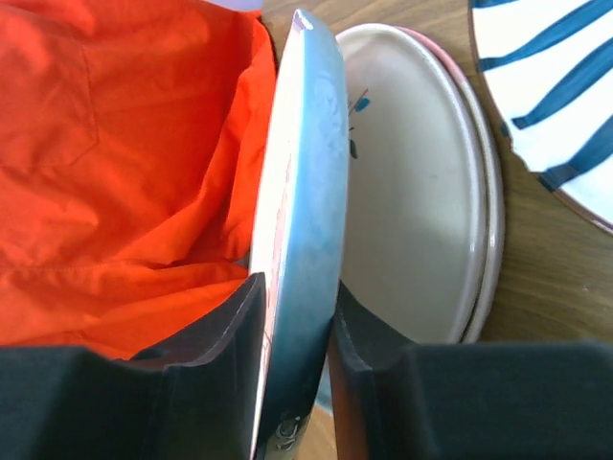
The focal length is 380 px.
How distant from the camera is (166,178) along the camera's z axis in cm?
31.7

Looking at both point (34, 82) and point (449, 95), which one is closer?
point (449, 95)

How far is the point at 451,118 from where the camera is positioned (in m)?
0.140

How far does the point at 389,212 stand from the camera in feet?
0.571

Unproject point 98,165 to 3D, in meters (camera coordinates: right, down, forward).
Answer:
(-0.160, -0.051, 0.283)

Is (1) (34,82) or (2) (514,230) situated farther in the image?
(1) (34,82)

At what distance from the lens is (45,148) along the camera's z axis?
0.262m

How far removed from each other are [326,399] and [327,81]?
174mm

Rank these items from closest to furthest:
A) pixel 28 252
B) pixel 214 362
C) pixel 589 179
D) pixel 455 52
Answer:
pixel 214 362, pixel 589 179, pixel 455 52, pixel 28 252

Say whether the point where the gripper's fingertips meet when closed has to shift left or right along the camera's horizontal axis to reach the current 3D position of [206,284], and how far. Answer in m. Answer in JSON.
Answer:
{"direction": "left", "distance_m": 0.078}

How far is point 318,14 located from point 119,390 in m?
0.293

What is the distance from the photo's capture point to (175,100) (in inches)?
12.73

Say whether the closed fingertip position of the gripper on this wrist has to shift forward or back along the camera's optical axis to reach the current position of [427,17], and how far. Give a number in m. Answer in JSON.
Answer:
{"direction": "forward", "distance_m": 0.028}

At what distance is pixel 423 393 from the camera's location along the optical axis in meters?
0.031

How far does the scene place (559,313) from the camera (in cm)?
12.2

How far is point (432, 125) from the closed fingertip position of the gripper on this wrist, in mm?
83

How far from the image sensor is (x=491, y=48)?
0.418ft

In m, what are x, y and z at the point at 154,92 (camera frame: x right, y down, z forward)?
(-0.128, -0.116, 0.309)

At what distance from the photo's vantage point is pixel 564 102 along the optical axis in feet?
0.368

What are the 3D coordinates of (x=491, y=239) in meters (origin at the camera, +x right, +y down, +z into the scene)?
(0.063, 0.002, 0.128)

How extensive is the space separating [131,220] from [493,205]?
0.871 ft

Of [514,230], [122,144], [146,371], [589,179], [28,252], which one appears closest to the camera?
[146,371]

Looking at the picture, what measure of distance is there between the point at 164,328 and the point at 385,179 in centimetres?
21.7

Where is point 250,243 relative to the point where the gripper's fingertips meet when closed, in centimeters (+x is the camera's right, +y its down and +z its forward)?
(-4.5, -0.9, 17.9)

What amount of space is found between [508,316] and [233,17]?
0.384 metres

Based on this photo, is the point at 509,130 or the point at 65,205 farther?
the point at 65,205
